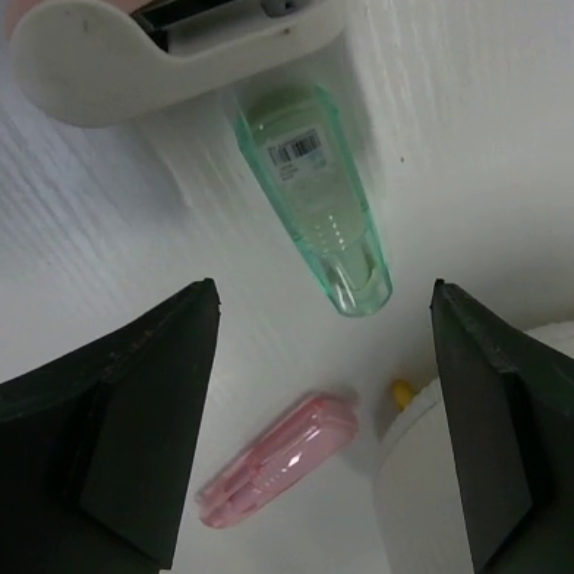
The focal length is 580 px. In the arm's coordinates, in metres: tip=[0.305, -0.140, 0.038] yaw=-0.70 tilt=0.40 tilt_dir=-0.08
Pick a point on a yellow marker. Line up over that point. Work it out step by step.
Yellow marker: pixel (403, 391)
Going straight down, the gripper lands at: (295, 236)
Error right in the image ≈ 0.042 m
Error up in the image ≈ -0.097 m
Image right, in the arm's axes = (cos(yaw), sin(yaw)) = (cos(-0.70), sin(-0.70)) = (0.765, -0.644)
Image up, in the arm's axes = (-sin(yaw), cos(yaw)) = (0.644, 0.765)
Move = error right × image right + error up × image up = 0.042 × (0.765, -0.644) + (-0.097) × (0.644, 0.765) = (-0.030, -0.101) m
New position = tip + move = (0.305, -0.140) + (-0.030, -0.101) = (0.275, -0.241) m
Length of the move = √((-0.030)² + (-0.101)²) = 0.105 m
Lined up before moving (within 0.02 m)? 0.105 ≥ 0.02, so no
